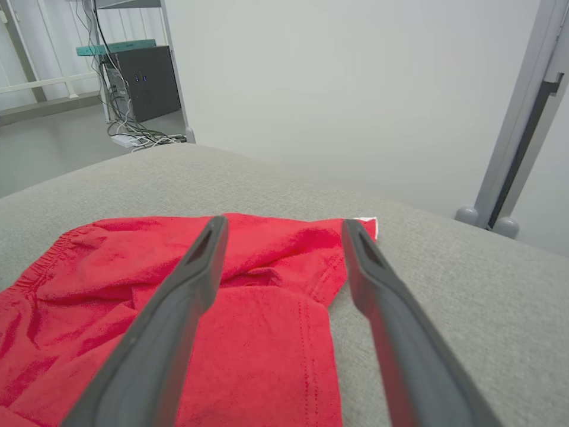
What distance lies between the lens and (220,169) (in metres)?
0.47

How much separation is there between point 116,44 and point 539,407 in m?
2.18

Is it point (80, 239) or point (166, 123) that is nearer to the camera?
point (80, 239)

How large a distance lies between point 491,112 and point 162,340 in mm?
594

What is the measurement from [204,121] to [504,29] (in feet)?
2.84

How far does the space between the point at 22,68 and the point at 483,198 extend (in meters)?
3.08

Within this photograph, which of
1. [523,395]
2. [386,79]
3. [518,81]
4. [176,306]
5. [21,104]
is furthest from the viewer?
[21,104]

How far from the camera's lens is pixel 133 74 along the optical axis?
177.0cm

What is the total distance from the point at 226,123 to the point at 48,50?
7.654ft

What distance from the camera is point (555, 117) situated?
425mm

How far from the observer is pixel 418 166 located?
23.47 inches

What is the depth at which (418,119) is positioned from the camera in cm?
55.7

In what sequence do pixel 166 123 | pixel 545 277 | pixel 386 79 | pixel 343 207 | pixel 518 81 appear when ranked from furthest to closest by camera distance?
pixel 166 123 → pixel 386 79 → pixel 518 81 → pixel 343 207 → pixel 545 277

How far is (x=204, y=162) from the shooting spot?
505mm

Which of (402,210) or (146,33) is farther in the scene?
(146,33)

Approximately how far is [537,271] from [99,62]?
222.3cm

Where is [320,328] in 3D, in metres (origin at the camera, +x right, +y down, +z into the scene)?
(0.021, 0.067, 0.167)

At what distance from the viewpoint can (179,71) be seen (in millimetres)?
981

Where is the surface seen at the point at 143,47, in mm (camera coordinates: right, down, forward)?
(-884, -1042, 1781)

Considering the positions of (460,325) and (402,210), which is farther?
(402,210)

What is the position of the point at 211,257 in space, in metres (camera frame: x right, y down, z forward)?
(-0.022, 0.013, 0.085)

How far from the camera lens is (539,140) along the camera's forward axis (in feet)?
1.48

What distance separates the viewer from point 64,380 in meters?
0.16
